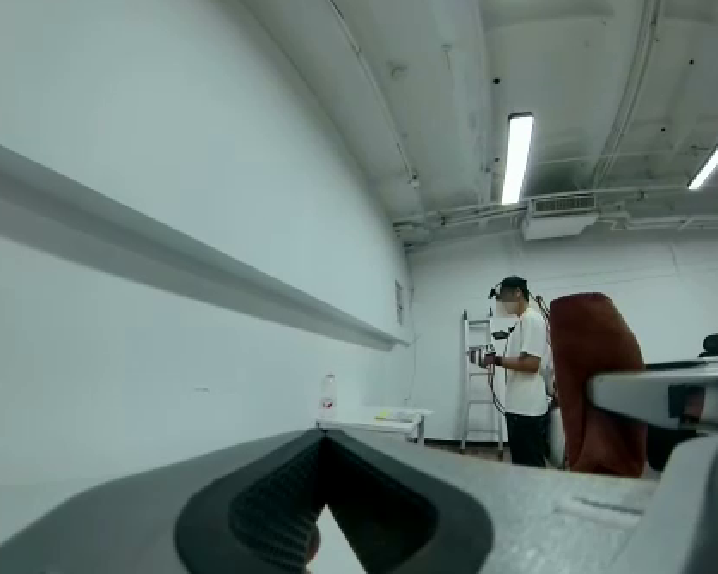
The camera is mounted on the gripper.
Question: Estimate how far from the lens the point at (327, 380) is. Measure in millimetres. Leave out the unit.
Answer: 1591

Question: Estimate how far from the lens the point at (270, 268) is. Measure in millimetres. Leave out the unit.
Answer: 1083

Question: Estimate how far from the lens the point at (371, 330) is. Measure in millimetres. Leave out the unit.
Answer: 2341

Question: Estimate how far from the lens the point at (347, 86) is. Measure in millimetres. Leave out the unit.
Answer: 1718

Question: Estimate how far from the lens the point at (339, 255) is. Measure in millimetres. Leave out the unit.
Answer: 1783

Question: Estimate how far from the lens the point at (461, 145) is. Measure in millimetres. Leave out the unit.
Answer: 2501

